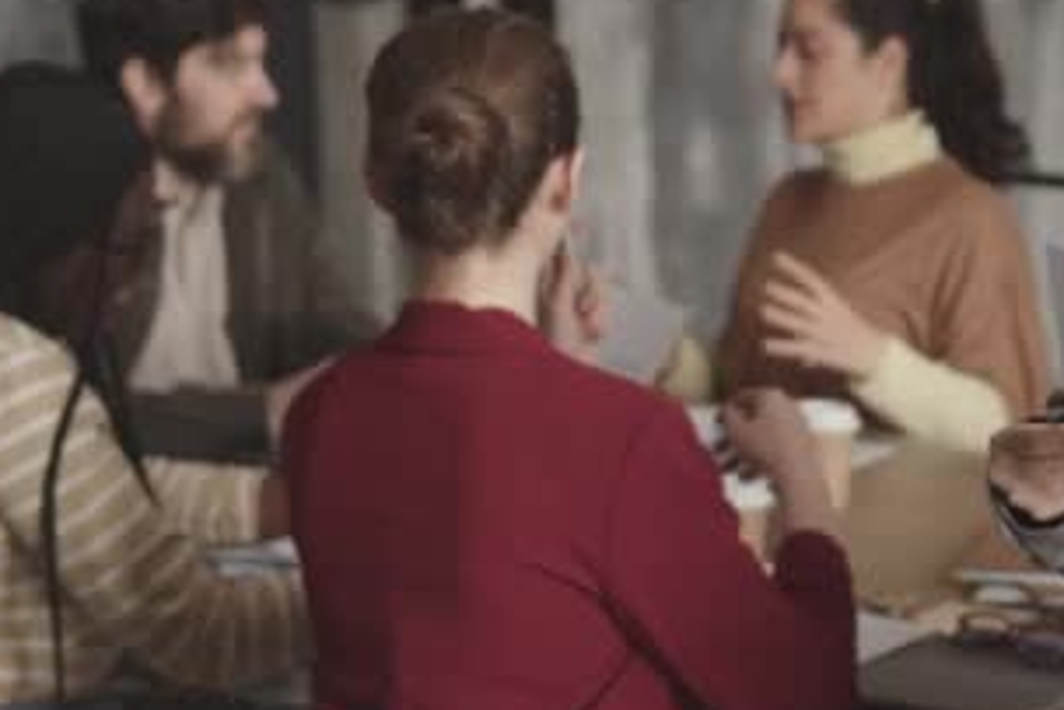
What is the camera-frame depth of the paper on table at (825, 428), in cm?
366.2
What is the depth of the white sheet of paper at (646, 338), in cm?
330.9
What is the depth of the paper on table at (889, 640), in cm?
293.4
